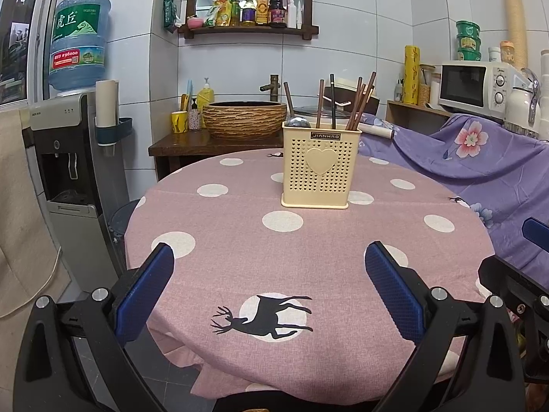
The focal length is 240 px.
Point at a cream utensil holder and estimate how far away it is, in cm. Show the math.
Position in the image: (319, 158)
Edge pixels: (284, 164), (354, 167)
Apparent span = sqrt((354 - 284)**2 + (167 - 164)**2) = 70 px
True span ~ 13.0 cm
Depth = focal length * true span / apparent span = 240 * 13.0 / 70 = 44.6 cm
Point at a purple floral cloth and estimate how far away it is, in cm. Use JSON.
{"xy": [467, 156], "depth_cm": 66.9}
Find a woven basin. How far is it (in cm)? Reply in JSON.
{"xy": [226, 119], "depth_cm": 91.7}
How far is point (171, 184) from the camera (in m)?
0.548
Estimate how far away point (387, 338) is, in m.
0.182
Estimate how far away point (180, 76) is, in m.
1.214
